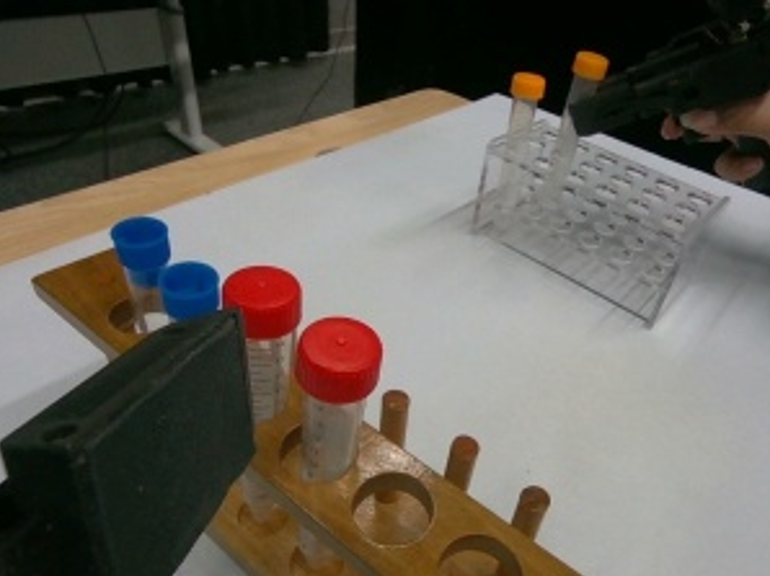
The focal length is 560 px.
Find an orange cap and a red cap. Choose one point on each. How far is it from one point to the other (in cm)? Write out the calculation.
Orange cap: pixel (525, 86), depth: about 36.2 cm
Red cap: pixel (339, 349), depth: about 13.8 cm
Gap across the image: about 16.9 cm
Depth gap = 36.2 - 13.8 = 22.4 cm
Distance = sqrt(gap across the image^2 + depth gap^2) = sqrt(16.9^2 + 22.4^2) = 28.1 cm
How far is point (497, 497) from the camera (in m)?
0.26
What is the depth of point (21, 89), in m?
1.76
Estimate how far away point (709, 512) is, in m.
0.27
